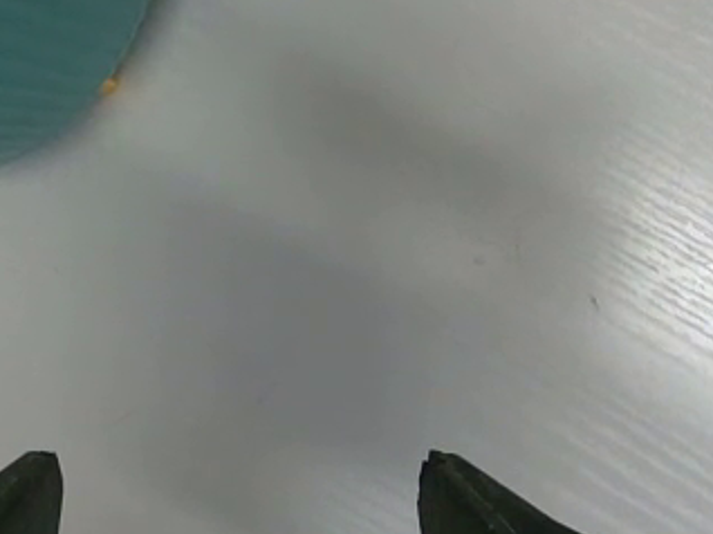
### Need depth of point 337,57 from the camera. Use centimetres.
24.2 centimeters

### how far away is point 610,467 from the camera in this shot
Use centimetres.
23.7 centimeters

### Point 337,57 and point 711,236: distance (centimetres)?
10.5 centimeters

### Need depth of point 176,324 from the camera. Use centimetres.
25.7 centimeters

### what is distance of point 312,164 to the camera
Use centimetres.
24.5 centimeters

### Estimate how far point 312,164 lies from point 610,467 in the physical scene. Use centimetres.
11.3 centimeters

